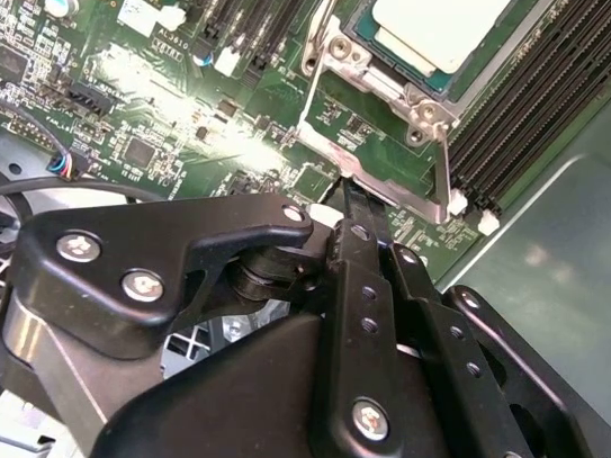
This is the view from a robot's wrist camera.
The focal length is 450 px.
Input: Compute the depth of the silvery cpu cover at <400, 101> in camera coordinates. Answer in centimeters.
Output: 18.7 cm.
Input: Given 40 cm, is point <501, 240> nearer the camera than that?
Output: Yes.
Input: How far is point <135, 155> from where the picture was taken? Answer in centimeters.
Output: 20.3 cm.
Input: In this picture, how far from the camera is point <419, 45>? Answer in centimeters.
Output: 17.3 cm.
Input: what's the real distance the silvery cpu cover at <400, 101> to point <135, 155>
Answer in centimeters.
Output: 11.9 cm.
